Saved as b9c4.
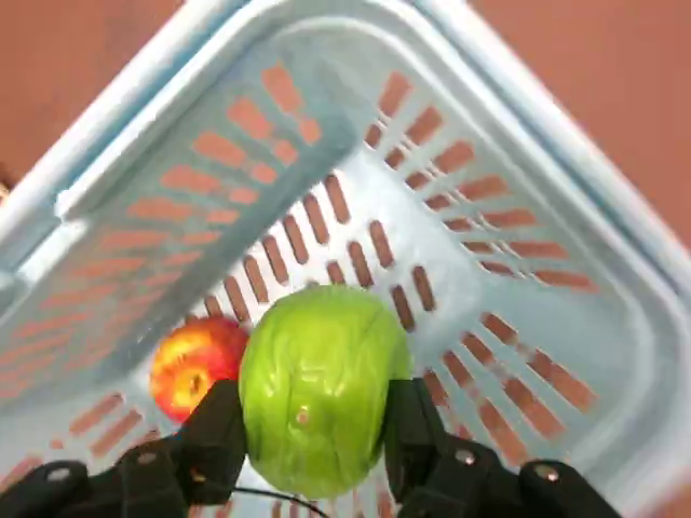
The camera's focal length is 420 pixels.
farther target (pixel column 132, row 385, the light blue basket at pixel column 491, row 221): pixel column 132, row 385
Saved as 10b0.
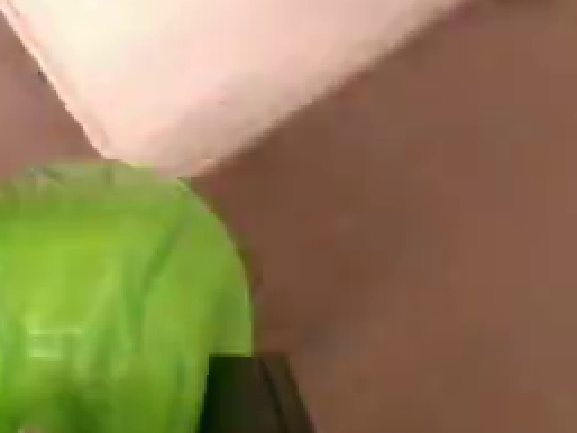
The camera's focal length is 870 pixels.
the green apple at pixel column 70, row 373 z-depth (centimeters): 11.7
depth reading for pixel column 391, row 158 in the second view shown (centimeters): 42.5
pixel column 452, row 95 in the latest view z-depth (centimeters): 42.3
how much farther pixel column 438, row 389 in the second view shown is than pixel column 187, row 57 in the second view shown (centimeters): 6.0
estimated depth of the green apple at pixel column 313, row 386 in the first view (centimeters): 11.7
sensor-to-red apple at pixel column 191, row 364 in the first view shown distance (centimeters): 26.8
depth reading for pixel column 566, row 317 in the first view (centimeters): 20.4
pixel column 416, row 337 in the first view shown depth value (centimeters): 32.3
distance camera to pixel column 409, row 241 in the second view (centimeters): 43.5
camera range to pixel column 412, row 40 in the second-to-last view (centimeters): 13.9
